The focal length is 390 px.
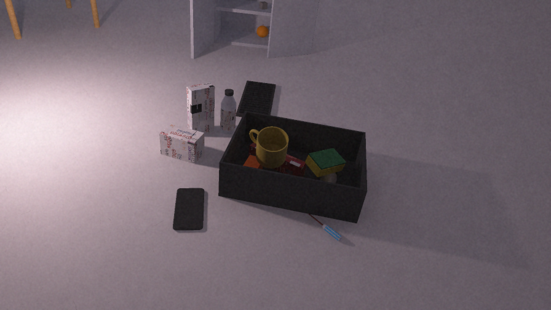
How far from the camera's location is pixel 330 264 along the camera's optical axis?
0.97 m

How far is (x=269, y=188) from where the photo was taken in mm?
1078

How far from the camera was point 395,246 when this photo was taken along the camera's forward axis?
1.04 m

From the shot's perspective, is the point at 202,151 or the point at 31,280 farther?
the point at 202,151

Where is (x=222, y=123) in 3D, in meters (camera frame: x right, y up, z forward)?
(-0.184, 0.109, 1.372)

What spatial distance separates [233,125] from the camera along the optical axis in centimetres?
138.2

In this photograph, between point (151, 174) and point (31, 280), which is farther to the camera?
point (151, 174)

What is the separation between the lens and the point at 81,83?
158.4cm

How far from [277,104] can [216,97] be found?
0.824 ft

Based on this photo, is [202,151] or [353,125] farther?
[353,125]

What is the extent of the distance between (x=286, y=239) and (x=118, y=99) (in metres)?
0.91

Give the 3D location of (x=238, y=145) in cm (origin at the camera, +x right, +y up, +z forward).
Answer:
(-11.9, 3.0, 125.3)

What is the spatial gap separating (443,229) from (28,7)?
245.3 centimetres

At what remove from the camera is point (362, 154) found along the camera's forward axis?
1191 mm

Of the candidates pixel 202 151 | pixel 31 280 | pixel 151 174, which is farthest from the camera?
pixel 202 151

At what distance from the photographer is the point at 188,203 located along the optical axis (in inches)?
42.44

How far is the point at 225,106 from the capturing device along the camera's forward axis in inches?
52.27

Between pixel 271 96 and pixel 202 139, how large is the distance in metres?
0.49

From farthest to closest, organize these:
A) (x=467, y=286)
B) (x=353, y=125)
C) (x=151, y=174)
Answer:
1. (x=353, y=125)
2. (x=151, y=174)
3. (x=467, y=286)

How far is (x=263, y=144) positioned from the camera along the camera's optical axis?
3.946ft

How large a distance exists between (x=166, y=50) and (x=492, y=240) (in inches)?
63.99

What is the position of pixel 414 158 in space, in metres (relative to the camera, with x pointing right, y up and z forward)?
(0.494, -0.014, 1.390)

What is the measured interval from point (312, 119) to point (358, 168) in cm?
39.3
